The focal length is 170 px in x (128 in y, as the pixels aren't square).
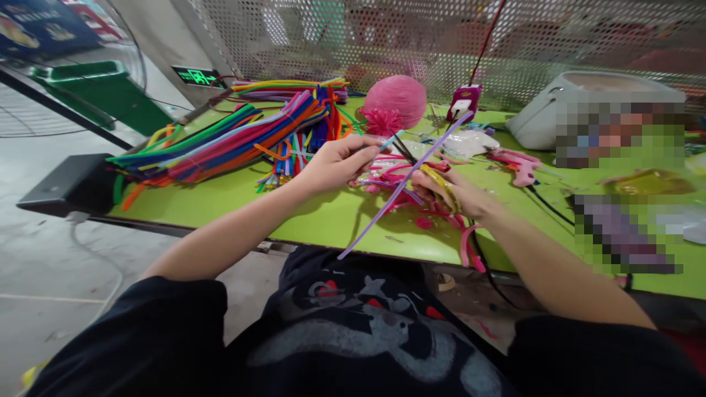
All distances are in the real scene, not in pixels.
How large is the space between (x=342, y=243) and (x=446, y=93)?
2.285 ft

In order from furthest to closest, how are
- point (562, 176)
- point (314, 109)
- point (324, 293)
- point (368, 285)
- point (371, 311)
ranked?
point (562, 176), point (314, 109), point (368, 285), point (324, 293), point (371, 311)

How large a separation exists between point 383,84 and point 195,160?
433mm

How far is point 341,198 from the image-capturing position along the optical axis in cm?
30.5

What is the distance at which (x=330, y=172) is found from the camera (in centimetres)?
20.3

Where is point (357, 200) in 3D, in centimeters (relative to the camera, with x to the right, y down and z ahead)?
(0.2, 0.1, 30.4)

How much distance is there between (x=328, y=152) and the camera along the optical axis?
0.666ft

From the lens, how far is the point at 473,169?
1.227 feet

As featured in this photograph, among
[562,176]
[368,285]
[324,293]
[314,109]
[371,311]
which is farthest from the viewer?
[562,176]

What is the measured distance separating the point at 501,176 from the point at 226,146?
54.1 centimetres

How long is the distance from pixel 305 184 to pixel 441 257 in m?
0.23

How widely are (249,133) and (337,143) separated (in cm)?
21.5

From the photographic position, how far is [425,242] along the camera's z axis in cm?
26.2

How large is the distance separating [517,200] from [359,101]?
1.753 feet

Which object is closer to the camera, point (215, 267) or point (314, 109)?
point (215, 267)

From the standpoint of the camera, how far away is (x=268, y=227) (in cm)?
22.3

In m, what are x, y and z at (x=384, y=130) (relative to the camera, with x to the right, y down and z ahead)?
(0.066, -0.216, 0.407)

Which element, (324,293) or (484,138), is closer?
(324,293)

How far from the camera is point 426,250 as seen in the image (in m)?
0.25

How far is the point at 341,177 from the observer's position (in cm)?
20.5

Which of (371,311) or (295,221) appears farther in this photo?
(295,221)

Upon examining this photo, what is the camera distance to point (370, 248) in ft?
0.83

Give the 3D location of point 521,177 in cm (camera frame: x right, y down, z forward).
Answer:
(33.0, -5.9, 34.5)
